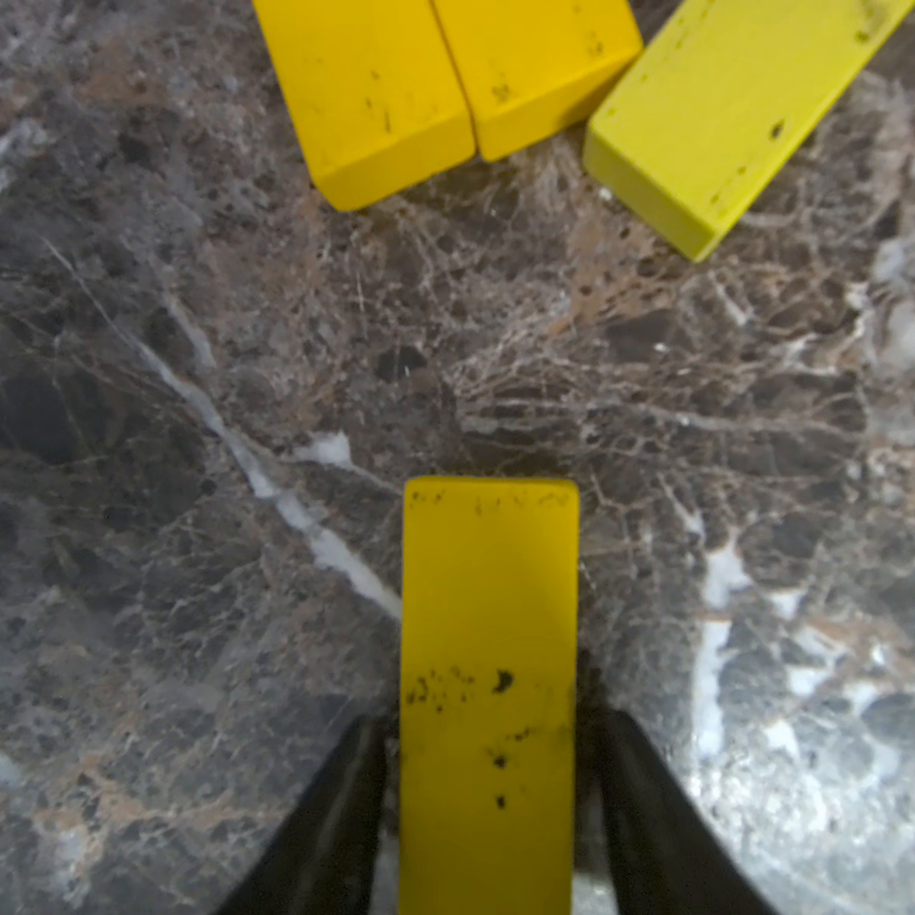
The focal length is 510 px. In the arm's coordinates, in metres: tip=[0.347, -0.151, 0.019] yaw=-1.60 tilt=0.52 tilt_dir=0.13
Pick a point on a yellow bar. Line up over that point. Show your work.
Yellow bar: at (491, 593)
Going straight down, the gripper lands at: (484, 733)
Offset right in the picture ~ 0.002 m
Offset up in the picture ~ 0.026 m
Picture right, in the arm's axes = (cos(yaw), sin(yaw)) = (cos(-1.60), sin(-1.60)) = (-0.029, -1.000)
Picture up, in the arm's axes = (-sin(yaw), cos(yaw)) = (1.000, -0.029)
Move = offset right * picture right + offset up * picture up = 0.002 * (-0.029, -1.000) + 0.026 * (1.000, -0.029) = (0.026, -0.003) m
Target = tip + move = (0.347, -0.151) + (0.026, -0.003) = (0.373, -0.154) m
Distance to move = sqrt(0.026**2 + (-0.003)**2) = 0.026 m
Lined up to begin with (within 0.02 m)? 0.026 >= 0.02, so no
